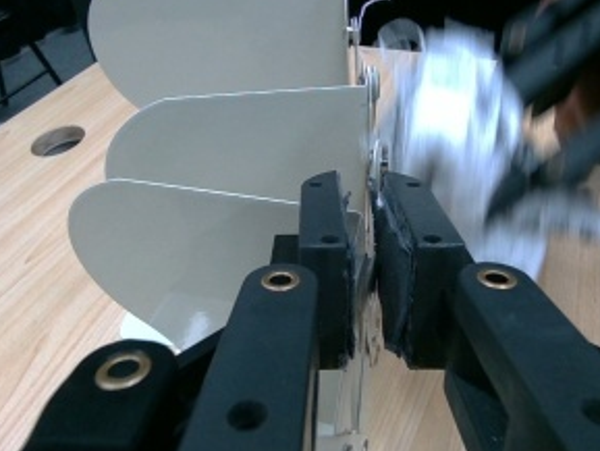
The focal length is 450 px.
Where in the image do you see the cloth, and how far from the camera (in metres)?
(455, 119), 0.129 metres

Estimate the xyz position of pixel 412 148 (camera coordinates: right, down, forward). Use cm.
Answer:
(3.2, -2.2, 12.6)

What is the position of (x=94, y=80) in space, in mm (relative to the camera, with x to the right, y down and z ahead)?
(-233, -166, 528)

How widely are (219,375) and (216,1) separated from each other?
0.16 m

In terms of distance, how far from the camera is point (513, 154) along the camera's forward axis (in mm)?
136

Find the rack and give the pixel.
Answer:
(233, 138)

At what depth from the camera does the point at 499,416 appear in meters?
0.07

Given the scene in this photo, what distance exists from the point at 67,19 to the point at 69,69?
0.54m

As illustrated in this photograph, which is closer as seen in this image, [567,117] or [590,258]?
[567,117]

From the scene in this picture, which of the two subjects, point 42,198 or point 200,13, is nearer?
point 200,13

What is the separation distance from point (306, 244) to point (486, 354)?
0.04m

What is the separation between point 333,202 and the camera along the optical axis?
0.315 feet

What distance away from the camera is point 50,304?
30.3cm

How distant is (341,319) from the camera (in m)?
0.08

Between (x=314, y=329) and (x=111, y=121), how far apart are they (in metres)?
0.45

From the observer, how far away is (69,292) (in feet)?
1.01

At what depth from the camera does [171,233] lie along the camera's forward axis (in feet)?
0.45

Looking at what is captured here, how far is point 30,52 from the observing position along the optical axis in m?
2.13

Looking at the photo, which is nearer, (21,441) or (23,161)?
(21,441)
